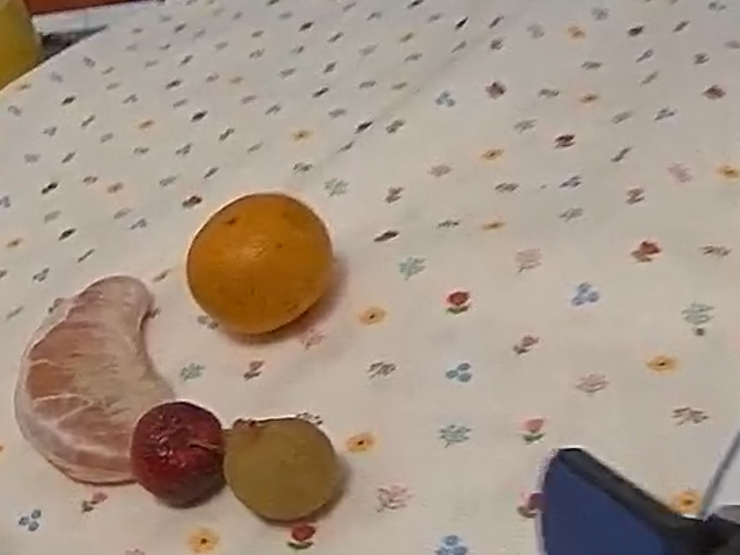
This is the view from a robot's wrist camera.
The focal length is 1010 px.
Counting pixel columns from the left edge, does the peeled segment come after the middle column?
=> no
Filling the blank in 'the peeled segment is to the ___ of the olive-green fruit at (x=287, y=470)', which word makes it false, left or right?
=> right
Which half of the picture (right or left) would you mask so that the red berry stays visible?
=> right
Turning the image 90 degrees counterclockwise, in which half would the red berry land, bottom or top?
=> bottom
